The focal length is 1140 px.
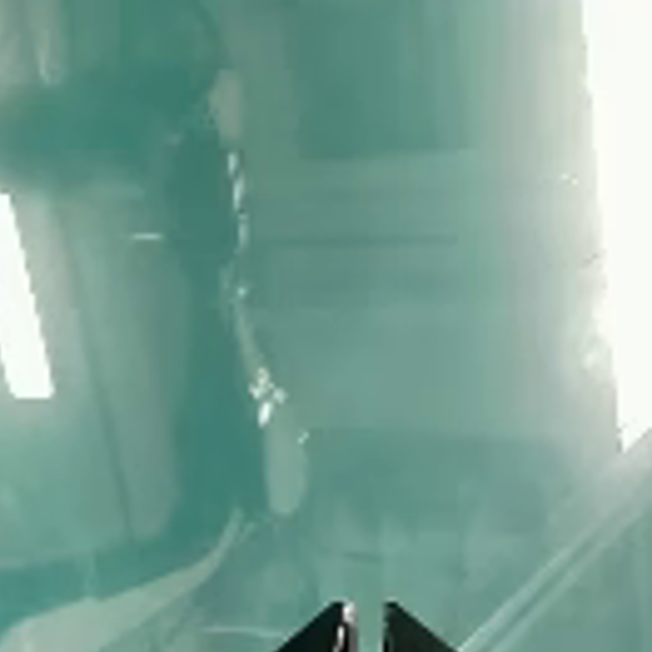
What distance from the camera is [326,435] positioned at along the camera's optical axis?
1.154ft

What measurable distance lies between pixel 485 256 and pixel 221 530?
0.465ft

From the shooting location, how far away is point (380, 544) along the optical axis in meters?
0.353

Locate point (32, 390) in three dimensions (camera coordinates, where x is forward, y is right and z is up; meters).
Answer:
(0.415, -0.107, -0.024)

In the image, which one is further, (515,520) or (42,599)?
(42,599)

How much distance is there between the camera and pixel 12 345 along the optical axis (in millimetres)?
413

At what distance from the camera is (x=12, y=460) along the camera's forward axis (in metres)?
0.433

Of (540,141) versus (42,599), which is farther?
(42,599)

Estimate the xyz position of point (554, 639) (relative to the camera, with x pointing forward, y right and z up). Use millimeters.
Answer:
(330, 68, -92)

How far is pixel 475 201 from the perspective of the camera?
305 mm

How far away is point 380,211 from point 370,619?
0.440 ft

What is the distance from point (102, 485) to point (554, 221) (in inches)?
7.88

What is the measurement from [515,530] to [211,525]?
0.114m

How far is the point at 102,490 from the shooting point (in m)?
0.412

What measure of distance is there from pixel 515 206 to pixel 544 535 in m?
0.093

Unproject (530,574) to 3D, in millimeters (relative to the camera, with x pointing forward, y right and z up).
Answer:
(328, 60, -72)

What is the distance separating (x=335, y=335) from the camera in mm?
340

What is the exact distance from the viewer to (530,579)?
328 mm

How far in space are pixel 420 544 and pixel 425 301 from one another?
7.8cm

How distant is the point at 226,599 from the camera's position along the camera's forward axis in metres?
0.396

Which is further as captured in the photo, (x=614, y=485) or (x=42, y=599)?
(x=42, y=599)
